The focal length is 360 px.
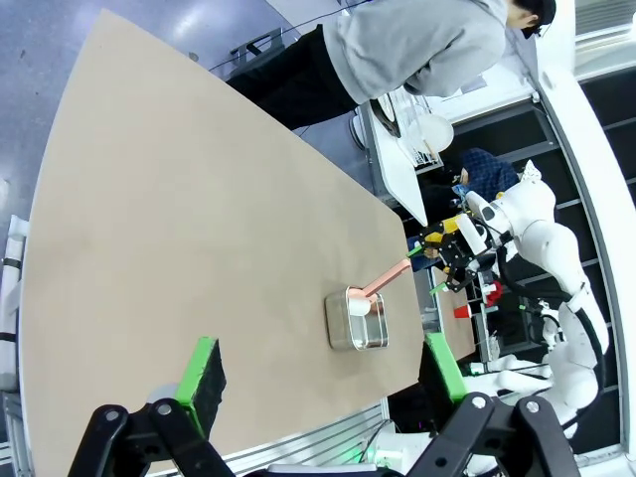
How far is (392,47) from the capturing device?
3.081 feet

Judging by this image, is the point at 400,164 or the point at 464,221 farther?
the point at 400,164

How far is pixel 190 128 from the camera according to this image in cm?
49.2

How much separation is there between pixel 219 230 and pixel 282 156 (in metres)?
0.27

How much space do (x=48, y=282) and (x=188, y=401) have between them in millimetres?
265

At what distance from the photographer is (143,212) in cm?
39.0

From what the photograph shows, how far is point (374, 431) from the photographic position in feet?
3.35

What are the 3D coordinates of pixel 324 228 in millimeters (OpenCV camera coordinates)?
(15, -34, 771)

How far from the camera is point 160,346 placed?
1.185 feet

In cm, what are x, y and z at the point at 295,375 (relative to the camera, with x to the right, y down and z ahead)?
(-3.5, 21.0, 55.2)

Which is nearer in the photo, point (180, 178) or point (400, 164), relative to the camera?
point (180, 178)

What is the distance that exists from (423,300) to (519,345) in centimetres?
243.5

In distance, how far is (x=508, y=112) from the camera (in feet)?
14.51

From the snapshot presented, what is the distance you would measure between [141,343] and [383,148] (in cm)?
129.0

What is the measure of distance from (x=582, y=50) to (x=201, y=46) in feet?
15.11

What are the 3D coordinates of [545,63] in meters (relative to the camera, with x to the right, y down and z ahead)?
(2.891, -2.295, 3.526)

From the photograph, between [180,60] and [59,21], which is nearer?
[180,60]

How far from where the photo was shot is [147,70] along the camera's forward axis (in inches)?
17.27

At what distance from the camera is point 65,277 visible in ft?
0.94

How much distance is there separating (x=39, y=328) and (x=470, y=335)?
2.90m

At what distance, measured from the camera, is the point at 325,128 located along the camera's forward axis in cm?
289.4

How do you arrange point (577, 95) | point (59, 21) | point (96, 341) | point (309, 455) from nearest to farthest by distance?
point (96, 341), point (309, 455), point (59, 21), point (577, 95)

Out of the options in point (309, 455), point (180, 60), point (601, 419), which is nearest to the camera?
point (180, 60)
